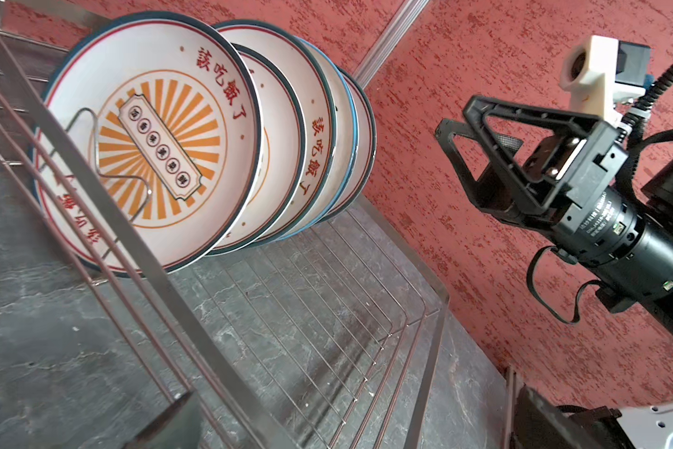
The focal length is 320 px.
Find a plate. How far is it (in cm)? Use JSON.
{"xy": [163, 81], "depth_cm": 23.9}
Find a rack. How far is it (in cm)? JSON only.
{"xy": [319, 313], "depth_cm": 38.9}
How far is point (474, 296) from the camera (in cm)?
74.6
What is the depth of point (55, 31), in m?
0.393
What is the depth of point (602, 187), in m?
0.199
